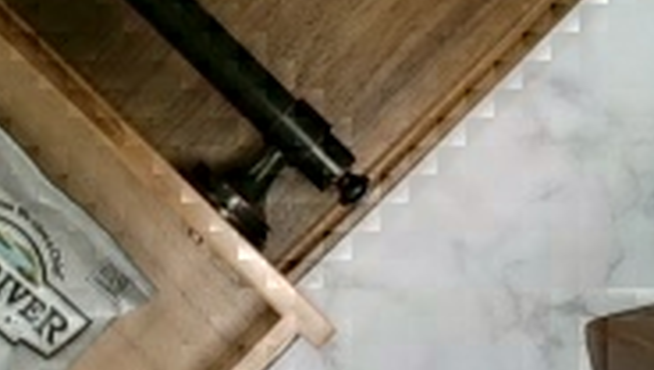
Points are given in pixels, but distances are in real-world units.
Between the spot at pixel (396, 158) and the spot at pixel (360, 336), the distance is 9 centimeters.
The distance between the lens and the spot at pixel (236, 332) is 51 centimeters.
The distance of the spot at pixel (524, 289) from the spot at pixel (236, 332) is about 15 centimeters.
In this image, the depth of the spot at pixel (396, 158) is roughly 54 centimeters.
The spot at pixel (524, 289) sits 56 centimeters from the camera.
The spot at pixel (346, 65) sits 53 centimeters from the camera.
